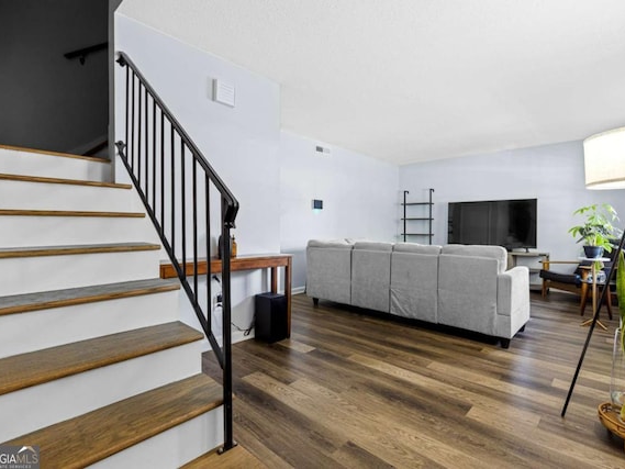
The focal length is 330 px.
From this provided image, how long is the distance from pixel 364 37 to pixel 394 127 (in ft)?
8.24

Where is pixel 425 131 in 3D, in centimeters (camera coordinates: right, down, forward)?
(179, -163, 517)

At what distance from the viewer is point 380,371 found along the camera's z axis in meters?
2.44

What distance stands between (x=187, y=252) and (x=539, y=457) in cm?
267

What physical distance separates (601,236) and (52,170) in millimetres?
5239

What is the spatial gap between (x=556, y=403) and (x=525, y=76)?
293 centimetres

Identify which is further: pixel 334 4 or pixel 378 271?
pixel 378 271

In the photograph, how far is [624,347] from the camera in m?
1.65

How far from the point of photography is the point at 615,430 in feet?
5.17

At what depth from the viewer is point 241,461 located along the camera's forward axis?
132 cm

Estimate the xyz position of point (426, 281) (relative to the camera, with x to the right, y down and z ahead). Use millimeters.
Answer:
(1194, 493, 3417)

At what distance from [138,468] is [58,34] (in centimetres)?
404

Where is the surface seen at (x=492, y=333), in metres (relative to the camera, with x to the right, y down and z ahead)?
(1.64, 0.90, 2.95)

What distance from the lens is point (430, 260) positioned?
3388 millimetres

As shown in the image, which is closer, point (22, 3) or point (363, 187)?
point (22, 3)

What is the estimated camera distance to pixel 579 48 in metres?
2.69

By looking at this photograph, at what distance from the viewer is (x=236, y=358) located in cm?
269

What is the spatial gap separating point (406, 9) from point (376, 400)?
261cm

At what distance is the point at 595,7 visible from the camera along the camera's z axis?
219 centimetres

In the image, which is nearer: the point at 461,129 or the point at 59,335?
the point at 59,335

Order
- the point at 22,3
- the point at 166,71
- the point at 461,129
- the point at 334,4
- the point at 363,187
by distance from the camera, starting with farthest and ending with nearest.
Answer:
the point at 363,187, the point at 461,129, the point at 22,3, the point at 166,71, the point at 334,4

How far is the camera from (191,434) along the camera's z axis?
52.2 inches

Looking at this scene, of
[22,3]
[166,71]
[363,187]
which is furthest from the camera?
[363,187]
